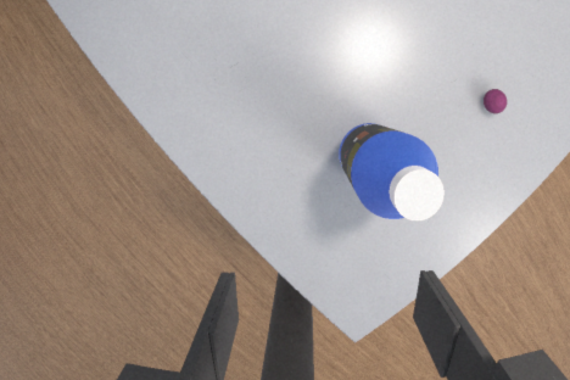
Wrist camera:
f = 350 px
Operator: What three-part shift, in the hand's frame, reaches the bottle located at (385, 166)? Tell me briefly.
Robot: Looks like 44 mm right, 23 mm up and 110 mm forward.
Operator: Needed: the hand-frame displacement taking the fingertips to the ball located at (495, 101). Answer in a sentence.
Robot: It needs 190 mm right, 66 mm up and 224 mm forward.
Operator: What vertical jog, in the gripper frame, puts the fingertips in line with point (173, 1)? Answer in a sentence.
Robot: I'd say 171 mm up.
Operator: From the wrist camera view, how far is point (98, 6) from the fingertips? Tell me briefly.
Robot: About 399 mm straight-line.
